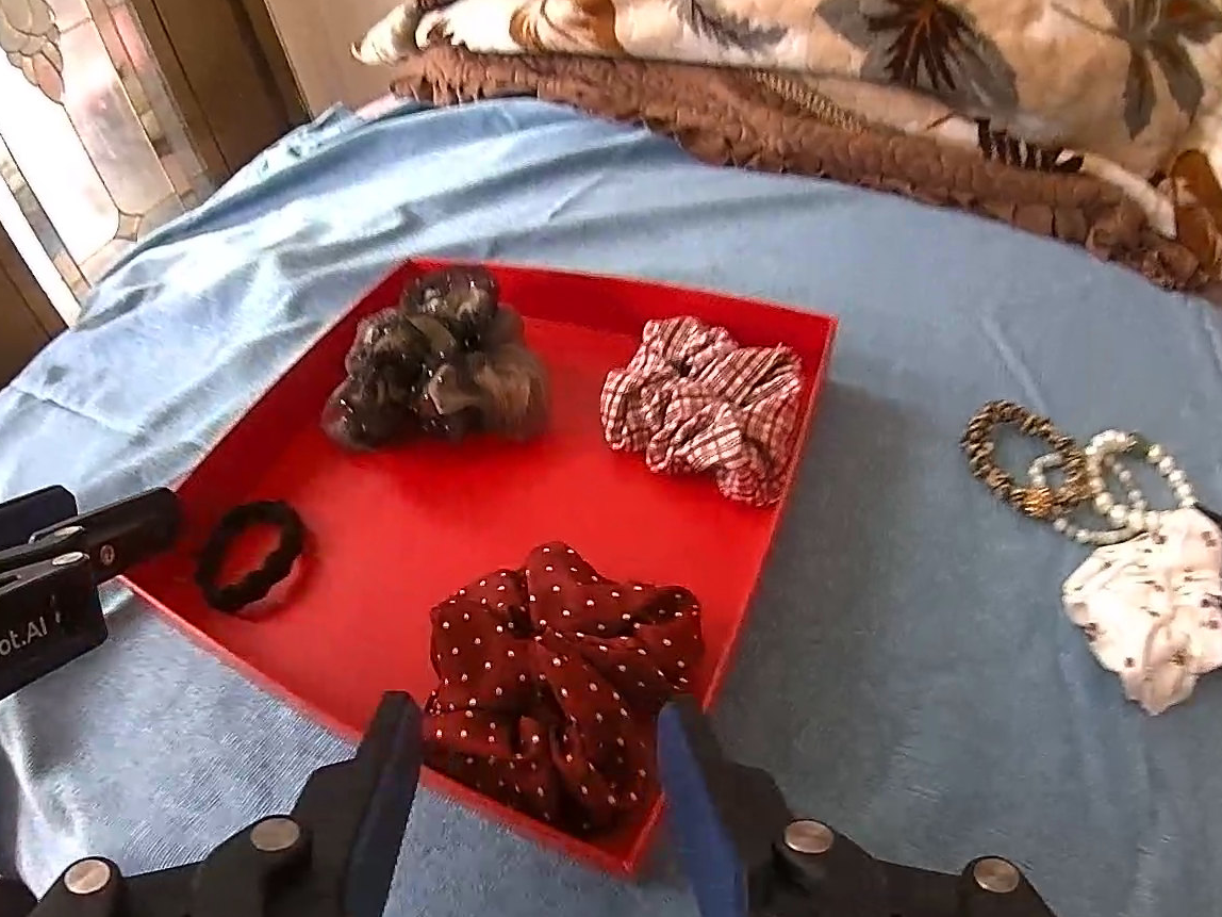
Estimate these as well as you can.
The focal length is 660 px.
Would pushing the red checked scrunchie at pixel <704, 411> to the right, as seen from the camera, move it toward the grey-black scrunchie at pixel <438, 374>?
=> no
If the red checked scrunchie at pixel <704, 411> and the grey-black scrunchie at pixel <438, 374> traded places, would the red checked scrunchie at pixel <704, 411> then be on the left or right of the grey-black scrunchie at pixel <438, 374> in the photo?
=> left
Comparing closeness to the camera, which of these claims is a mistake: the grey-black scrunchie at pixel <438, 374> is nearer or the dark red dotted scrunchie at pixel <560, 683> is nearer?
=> the grey-black scrunchie is nearer
